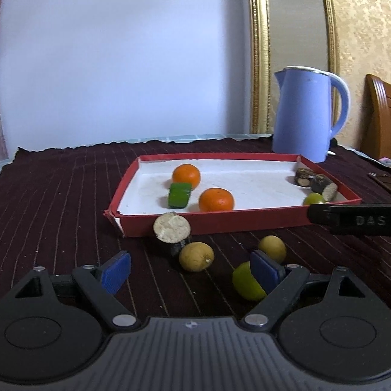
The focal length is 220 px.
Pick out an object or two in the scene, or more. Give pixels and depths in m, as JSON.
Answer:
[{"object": "green fruit", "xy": [246, 281], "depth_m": 0.164}, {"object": "blue kettle", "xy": [304, 114], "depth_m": 0.467}, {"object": "dark striped cloth", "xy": [58, 195], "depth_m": 0.332}, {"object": "red tray", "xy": [223, 224], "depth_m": 0.242}]

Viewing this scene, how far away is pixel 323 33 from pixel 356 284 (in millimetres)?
1070

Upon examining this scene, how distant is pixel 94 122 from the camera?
0.888 metres

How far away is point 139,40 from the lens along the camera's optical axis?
750mm

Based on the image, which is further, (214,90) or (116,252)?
(214,90)

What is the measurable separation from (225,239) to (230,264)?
3.8 centimetres

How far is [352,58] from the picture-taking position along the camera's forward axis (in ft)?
2.425

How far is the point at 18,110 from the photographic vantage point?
2.619 feet

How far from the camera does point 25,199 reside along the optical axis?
32.0 cm

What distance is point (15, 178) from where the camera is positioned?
0.414 meters

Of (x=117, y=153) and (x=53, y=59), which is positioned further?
(x=53, y=59)

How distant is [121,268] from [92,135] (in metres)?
0.953

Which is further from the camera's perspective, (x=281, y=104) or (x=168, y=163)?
(x=281, y=104)

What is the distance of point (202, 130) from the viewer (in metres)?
0.948

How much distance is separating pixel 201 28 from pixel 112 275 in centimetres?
97.4

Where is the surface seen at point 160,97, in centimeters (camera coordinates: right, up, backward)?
(-14.3, 41.0, -87.1)

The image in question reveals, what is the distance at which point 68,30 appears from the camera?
0.677 m

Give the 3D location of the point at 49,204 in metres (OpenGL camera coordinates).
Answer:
(-0.232, -0.014, -0.304)
